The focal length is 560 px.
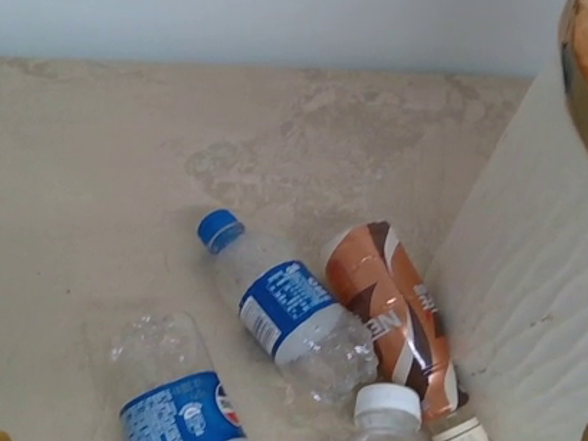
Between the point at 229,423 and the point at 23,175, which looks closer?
the point at 229,423

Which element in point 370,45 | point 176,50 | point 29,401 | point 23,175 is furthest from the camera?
point 370,45

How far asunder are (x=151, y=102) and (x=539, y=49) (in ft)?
1.524

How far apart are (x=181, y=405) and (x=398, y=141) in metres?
0.358

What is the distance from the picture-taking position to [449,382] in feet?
1.156

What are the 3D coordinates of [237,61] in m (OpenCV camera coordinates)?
(-0.060, -0.170, 0.607)

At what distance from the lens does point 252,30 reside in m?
0.584

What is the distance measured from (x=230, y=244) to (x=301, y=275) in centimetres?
5.7

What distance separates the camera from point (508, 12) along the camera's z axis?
0.630 meters

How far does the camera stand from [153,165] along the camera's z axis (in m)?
0.471

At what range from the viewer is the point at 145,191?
45.0cm

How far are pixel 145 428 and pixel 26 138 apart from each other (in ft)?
0.921

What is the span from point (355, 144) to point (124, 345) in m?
0.303

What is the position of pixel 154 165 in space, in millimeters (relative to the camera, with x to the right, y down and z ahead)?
(-117, -45, 471)

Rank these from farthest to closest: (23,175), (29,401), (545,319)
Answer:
(23,175), (29,401), (545,319)

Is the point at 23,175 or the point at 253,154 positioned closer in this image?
the point at 23,175

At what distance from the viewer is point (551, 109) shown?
27.7 centimetres

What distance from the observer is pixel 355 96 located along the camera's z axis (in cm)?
59.4

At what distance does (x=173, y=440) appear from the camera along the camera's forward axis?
0.291 m

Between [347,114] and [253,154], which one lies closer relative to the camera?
[253,154]

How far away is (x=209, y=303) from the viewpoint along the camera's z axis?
0.398m

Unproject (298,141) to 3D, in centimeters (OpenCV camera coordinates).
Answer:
(0.4, -7.4, 52.9)

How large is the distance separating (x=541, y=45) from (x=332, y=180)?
35.6cm
